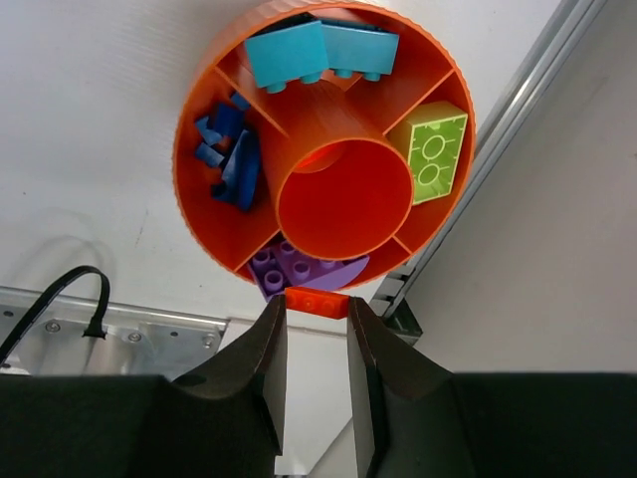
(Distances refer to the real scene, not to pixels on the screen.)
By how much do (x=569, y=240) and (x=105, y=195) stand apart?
33.7cm

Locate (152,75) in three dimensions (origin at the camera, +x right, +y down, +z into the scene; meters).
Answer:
(-0.102, -0.099, 0.228)

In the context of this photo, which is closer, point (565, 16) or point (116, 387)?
point (116, 387)

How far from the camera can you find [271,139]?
0.19m

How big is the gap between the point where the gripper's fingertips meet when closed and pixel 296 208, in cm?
5.6

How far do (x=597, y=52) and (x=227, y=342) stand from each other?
1.270 feet

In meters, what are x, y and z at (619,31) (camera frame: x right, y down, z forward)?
(0.217, -0.157, 0.286)

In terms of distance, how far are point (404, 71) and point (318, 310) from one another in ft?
0.42

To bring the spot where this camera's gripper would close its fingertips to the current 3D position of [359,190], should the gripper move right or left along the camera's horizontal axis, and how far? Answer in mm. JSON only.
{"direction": "right", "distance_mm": 20}

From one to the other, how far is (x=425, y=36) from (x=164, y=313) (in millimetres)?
289

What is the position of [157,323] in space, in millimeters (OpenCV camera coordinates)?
(-143, 67, 332)

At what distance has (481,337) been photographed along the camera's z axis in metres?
0.35

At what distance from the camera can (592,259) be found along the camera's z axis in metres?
0.28

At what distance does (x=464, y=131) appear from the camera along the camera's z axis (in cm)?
19.5

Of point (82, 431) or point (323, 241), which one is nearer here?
point (82, 431)

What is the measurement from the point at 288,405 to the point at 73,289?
25.8 centimetres

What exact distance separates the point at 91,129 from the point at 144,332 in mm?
168

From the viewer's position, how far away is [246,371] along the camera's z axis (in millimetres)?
75

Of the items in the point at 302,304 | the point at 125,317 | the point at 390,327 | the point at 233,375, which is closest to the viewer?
the point at 233,375

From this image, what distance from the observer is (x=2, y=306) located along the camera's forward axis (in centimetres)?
28.6

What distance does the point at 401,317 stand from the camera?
0.43m

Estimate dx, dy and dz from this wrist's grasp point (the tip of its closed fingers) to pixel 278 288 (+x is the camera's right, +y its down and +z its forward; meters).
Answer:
(-0.022, 0.001, 0.055)

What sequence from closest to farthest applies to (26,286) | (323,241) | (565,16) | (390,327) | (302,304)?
(302,304) → (323,241) → (565,16) → (26,286) → (390,327)

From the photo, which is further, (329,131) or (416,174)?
(416,174)

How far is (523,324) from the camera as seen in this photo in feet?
1.03

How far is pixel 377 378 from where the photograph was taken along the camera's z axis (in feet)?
0.23

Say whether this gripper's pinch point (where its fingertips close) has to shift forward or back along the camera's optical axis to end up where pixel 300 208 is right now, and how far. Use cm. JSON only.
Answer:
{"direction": "forward", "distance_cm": 4.3}
